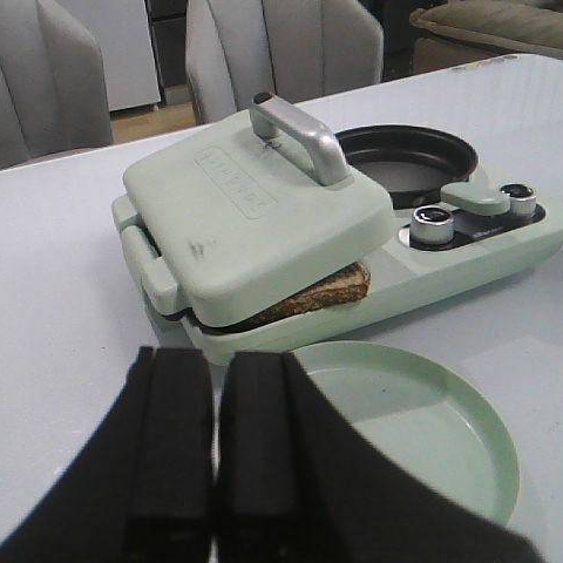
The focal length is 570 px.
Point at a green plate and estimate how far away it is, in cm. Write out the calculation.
Pixel: (433, 435)
Opposite edges: (321, 344), (520, 486)
Apparent size = √((520 - 321)² + (486 - 344)²) = 244 px
Actual size ≈ 15.6 cm
Distance from the camera = focal length × actual size / apparent size = 570 × 15.6 / 244 = 36.4 cm
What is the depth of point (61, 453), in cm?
40.6
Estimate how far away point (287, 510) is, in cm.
7.7
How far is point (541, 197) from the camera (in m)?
0.517
